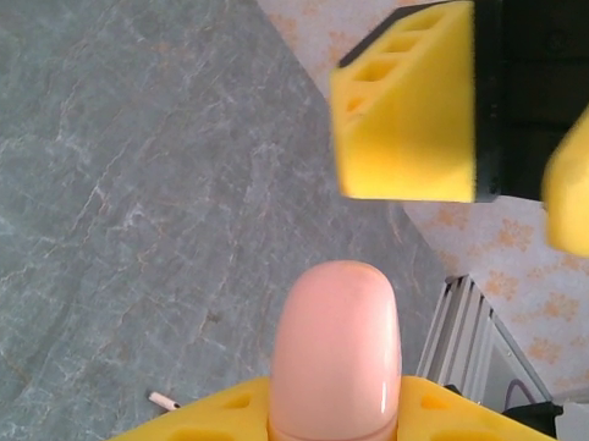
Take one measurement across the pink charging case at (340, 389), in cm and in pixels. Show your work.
Actual size ≈ 2.0 cm
Edges: (269, 389), (400, 389)
Size in pixels = 400 - 269 = 131 px
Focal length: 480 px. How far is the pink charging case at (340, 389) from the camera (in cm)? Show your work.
Depth = focal length * actual size / size in pixels = 480 * 2.0 / 131 = 7.3 cm
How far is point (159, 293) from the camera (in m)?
0.356
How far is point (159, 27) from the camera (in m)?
0.461
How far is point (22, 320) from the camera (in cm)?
28.3
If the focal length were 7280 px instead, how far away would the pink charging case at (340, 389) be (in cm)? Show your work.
Depth = focal length * actual size / size in pixels = 7280 * 2.0 / 131 = 111.1 cm
